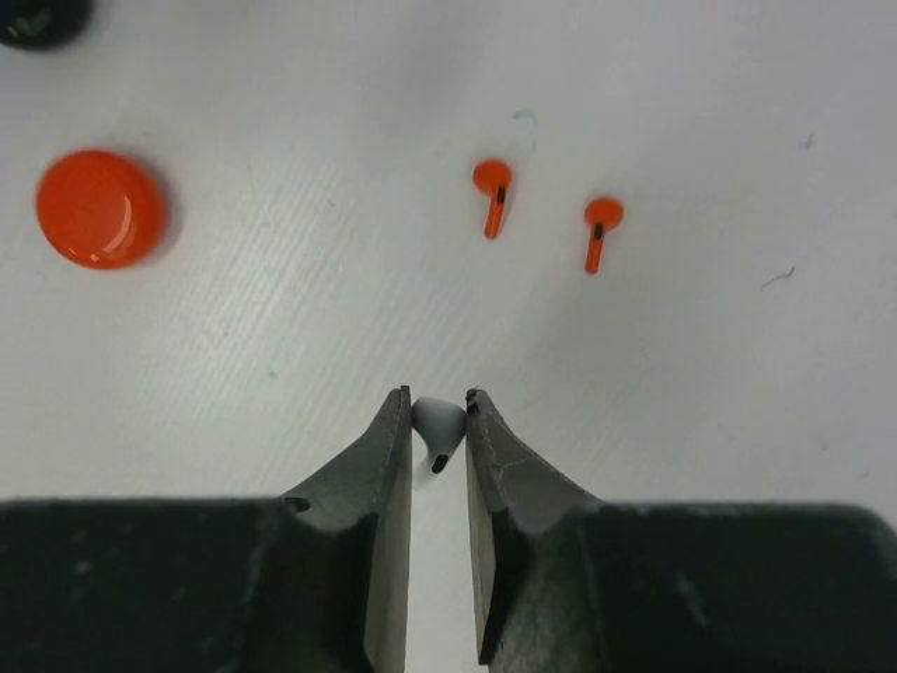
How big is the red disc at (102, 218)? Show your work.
Physical span: about 4.7 cm
Endpoints: (102, 150), (102, 268)
Span in the image = 268 - 150 = 118 px
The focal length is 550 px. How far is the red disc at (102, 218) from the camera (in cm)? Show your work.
Distance = focal length * physical span / span in the image = 550 * 4.7 / 118 = 21.9 cm
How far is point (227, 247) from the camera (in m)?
0.24
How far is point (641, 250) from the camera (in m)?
0.24
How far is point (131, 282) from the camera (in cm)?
23.9
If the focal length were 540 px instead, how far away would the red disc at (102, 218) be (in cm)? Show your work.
Distance = focal length * physical span / span in the image = 540 * 4.7 / 118 = 21.5 cm
